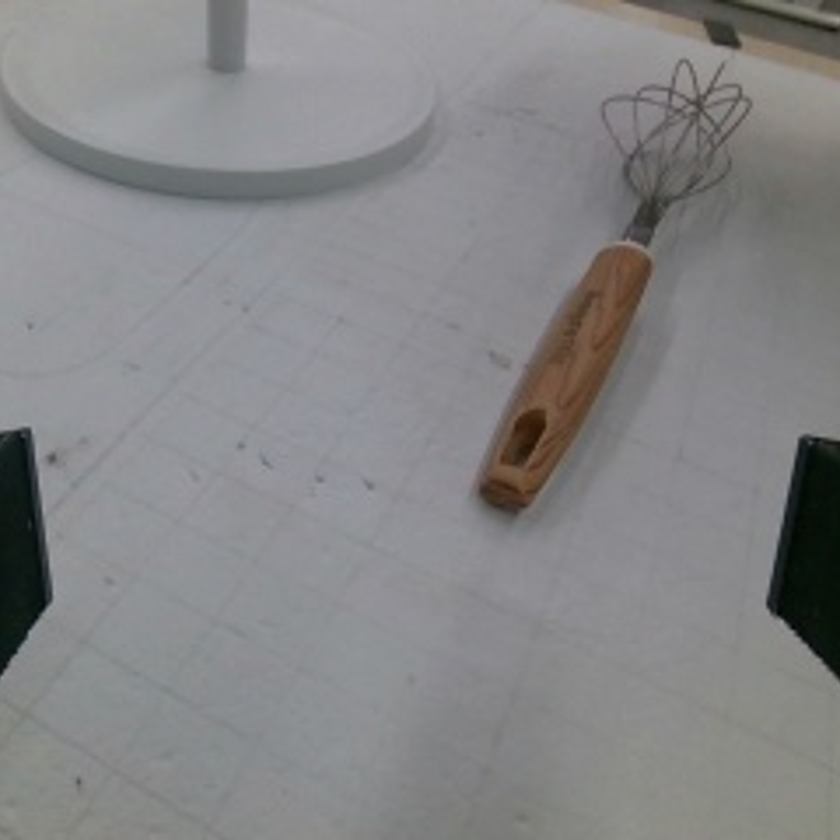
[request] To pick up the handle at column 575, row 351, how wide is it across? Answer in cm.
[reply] ~2.3 cm
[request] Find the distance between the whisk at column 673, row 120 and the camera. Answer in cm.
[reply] ~41.6 cm
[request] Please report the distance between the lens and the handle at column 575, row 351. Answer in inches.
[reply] ~9.4 in
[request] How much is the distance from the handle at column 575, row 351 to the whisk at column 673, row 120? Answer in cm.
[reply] ~25.3 cm
